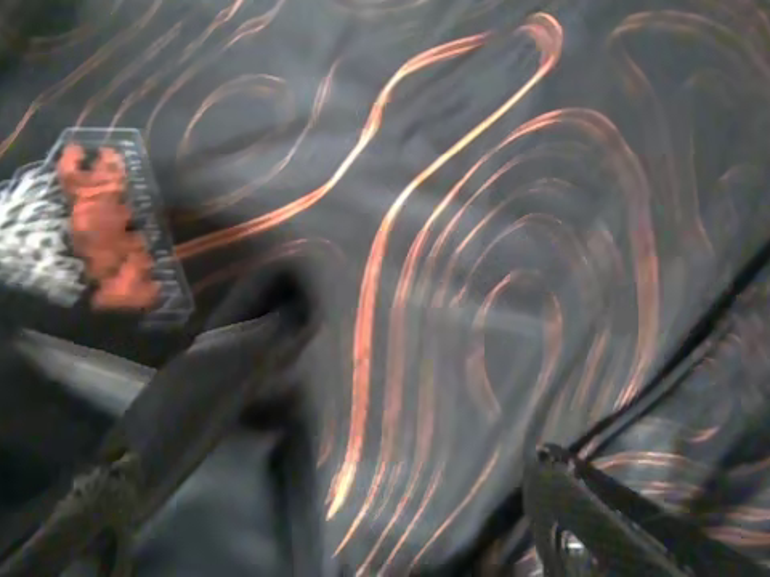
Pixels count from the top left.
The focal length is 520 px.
Operator: is the small orange-and-white chest logo near <81, 225> left of the jaws
Options: No | Yes
Robot: Yes
Operator: Need the vertical delta between the gripper's pointing axis and the small orange-and-white chest logo near <81, 225> in tool coordinates.
Robot: up 0.7 in
Operator: how far is the small orange-and-white chest logo near <81, 225> in front of gripper along the direction its pointing
Options: 2.3 in | 1.6 in | 3.4 in
Robot: 3.4 in
